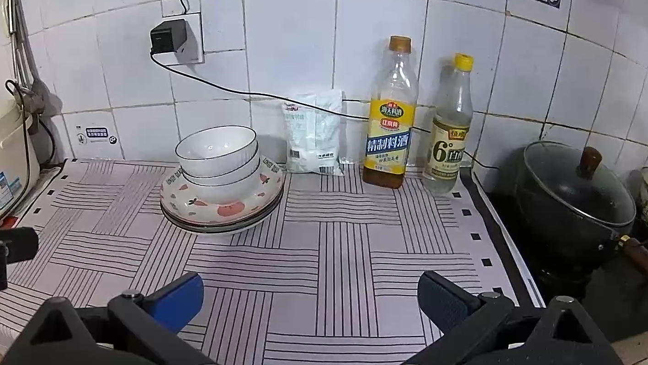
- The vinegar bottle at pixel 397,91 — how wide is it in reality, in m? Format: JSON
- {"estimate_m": 0.072}
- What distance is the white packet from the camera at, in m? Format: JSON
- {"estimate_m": 0.575}
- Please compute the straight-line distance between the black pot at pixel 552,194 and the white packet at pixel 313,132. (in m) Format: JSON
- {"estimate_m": 0.412}
